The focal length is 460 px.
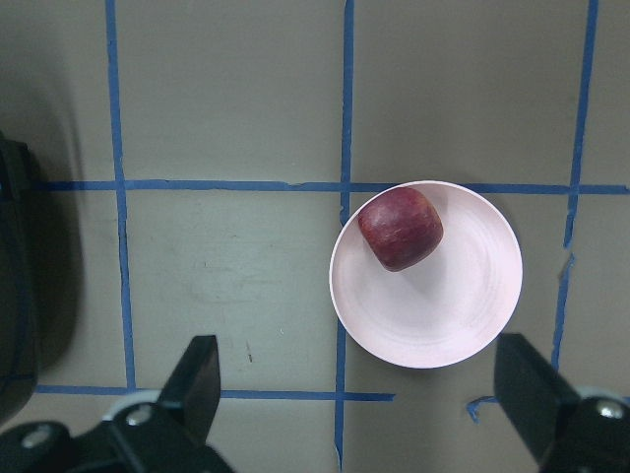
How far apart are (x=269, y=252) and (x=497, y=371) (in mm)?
372

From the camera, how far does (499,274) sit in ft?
1.580

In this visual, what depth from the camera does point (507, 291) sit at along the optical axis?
477mm

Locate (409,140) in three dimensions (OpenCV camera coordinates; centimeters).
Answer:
(8.9, -9.7, 47.6)

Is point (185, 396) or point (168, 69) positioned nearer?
point (185, 396)

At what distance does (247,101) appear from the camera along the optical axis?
472 mm

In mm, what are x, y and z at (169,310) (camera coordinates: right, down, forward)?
(-170, 84, 510)

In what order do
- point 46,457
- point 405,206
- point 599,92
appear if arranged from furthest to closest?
point 599,92
point 405,206
point 46,457

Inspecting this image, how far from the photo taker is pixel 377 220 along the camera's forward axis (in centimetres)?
41.8

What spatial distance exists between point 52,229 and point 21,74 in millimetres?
161

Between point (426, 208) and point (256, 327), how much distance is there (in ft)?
0.758

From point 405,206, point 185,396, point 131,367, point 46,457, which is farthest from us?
point 131,367

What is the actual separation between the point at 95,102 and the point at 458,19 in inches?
14.82

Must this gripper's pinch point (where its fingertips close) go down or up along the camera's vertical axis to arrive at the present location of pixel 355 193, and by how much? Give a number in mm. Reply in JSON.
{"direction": "up", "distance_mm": 82}

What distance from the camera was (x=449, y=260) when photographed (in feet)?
1.609

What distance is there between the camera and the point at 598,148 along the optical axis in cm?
47.5

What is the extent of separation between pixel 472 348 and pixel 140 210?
1.251 feet

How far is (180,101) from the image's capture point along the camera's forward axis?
0.473 metres

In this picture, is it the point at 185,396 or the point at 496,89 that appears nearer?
the point at 185,396

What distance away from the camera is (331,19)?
457 millimetres

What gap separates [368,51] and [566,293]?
33.3cm

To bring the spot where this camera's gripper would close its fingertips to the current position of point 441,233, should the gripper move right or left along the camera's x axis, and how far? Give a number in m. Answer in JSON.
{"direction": "right", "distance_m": 0.098}

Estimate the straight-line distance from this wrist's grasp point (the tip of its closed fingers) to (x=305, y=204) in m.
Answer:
0.339

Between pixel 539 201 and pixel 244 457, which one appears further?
pixel 244 457

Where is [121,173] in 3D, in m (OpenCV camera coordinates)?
(-0.212, -0.064, 0.486)

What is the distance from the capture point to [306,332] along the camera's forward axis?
0.512 metres

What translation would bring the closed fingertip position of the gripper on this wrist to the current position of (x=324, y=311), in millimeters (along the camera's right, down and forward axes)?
(-10, 47, 349)
